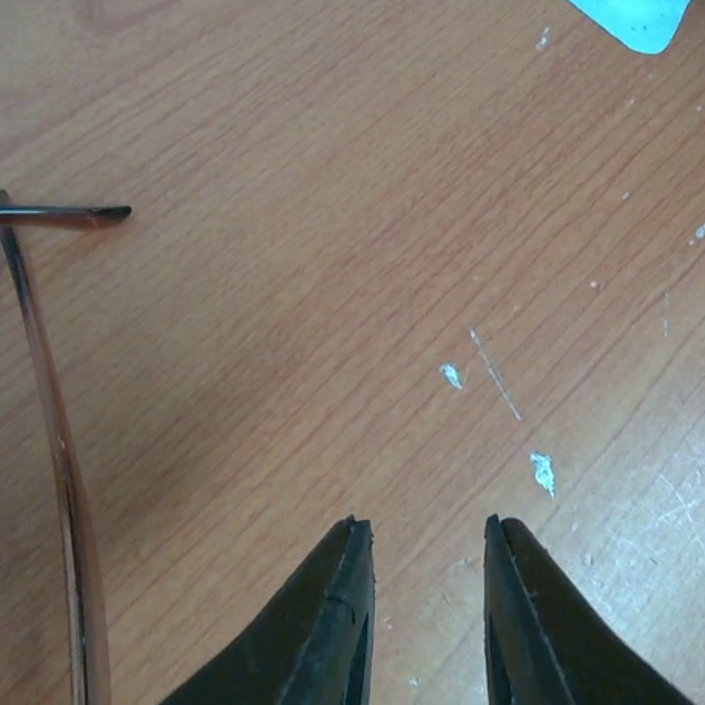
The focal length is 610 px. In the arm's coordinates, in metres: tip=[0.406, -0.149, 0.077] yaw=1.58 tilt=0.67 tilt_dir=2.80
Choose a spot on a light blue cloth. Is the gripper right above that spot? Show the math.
Light blue cloth: pixel (636, 2)
Where the gripper would land: (363, 517)
Offset right in the image ≈ 0.092 m
Offset up in the image ≈ 0.170 m
Image right, in the arm's axes = (cos(yaw), sin(yaw)) = (cos(1.58), sin(1.58)) = (-0.009, 1.000)
Image up, in the arm's axes = (-sin(yaw), cos(yaw)) = (-1.000, -0.009)
Move = offset right · image right + offset up · image up = 0.092 · (-0.009, 1.000) + 0.170 · (-1.000, -0.009) = (-0.171, 0.090) m
Goal = tip + move = (0.406, -0.149) + (-0.171, 0.090) = (0.235, -0.059) m
Distance to move = √((-0.171)² + 0.090²) = 0.193 m
Lined up (within 0.02 m)? 0.193 ≥ 0.02, so no
